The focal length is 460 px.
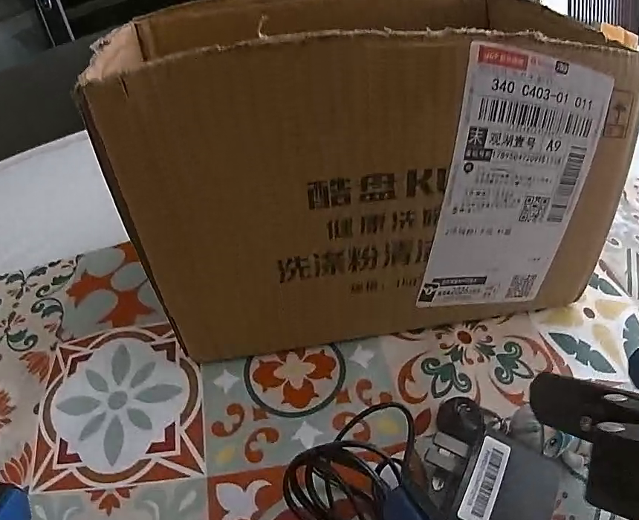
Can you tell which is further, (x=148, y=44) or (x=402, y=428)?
(x=148, y=44)

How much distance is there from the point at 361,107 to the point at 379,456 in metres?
0.137

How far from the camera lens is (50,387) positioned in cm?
21.3

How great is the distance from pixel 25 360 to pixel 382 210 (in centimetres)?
22.3

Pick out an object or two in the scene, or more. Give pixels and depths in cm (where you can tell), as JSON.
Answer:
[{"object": "black power adapter", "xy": [506, 481], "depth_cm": 14.3}, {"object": "coiled black cable", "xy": [350, 489]}, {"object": "open cardboard box", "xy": [361, 169], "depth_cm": 16.8}]

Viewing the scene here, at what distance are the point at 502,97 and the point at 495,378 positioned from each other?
0.131 metres

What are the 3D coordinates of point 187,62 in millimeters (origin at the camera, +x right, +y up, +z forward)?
(-37, 64, 131)

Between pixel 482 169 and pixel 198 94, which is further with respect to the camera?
pixel 482 169

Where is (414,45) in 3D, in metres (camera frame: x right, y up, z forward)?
(0.035, 0.073, 0.140)

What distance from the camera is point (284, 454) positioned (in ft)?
0.608

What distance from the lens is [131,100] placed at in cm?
13.5

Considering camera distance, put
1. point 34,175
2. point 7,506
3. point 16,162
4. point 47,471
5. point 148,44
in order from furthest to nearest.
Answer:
1. point 16,162
2. point 34,175
3. point 148,44
4. point 47,471
5. point 7,506

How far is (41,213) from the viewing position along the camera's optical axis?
372 millimetres

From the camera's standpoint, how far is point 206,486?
0.569 ft

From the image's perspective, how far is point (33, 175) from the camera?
449 millimetres

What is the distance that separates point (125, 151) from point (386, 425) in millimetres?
156

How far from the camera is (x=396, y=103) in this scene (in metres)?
0.153

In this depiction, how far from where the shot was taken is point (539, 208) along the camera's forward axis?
0.194m
